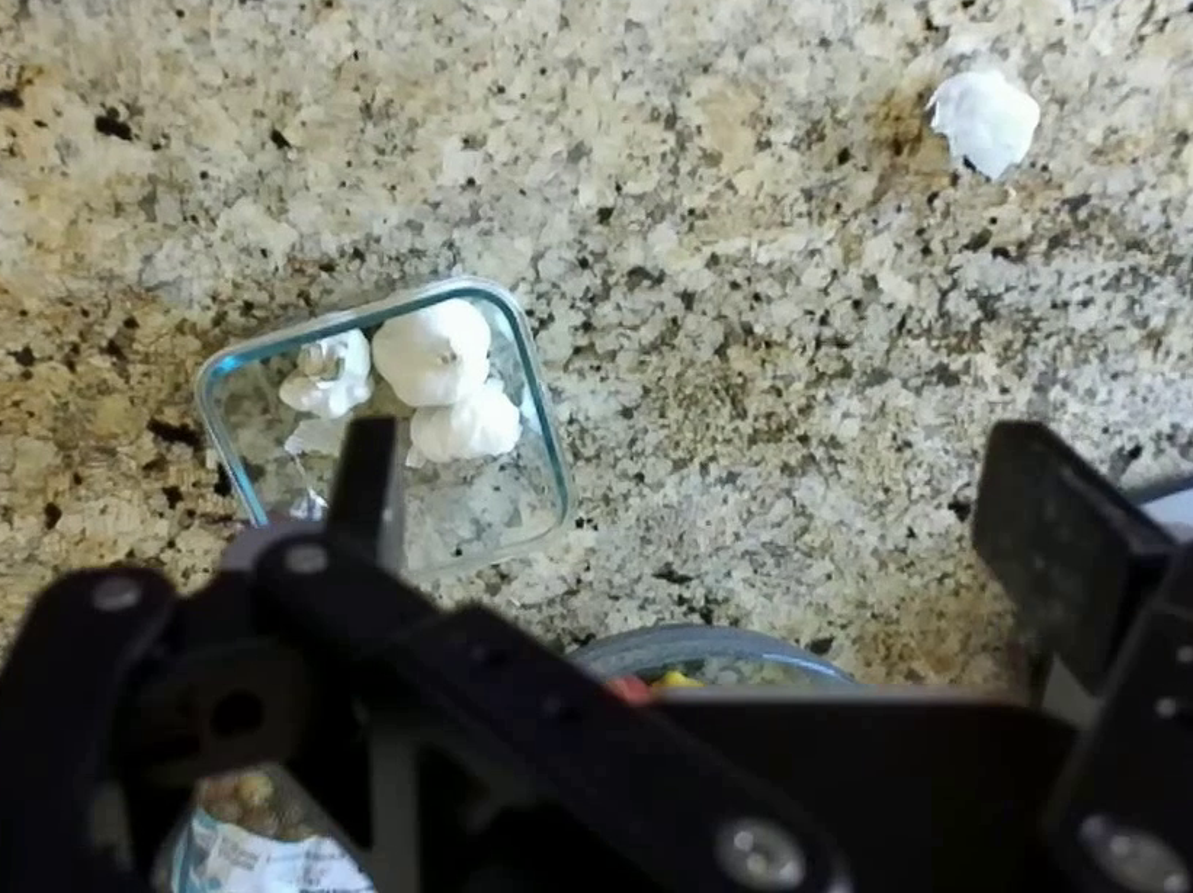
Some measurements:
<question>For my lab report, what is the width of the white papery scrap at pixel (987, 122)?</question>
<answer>2.2 in.</answer>
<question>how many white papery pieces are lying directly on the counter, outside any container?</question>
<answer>just one</answer>
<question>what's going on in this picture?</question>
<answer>a black gripper is held over a speckled stone counter with a clear container of what look like garlic bulbs, a white papery piece off on its own, and a few other items partly hidden below.</answer>
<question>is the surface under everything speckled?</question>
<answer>yes, it's speckled</answer>
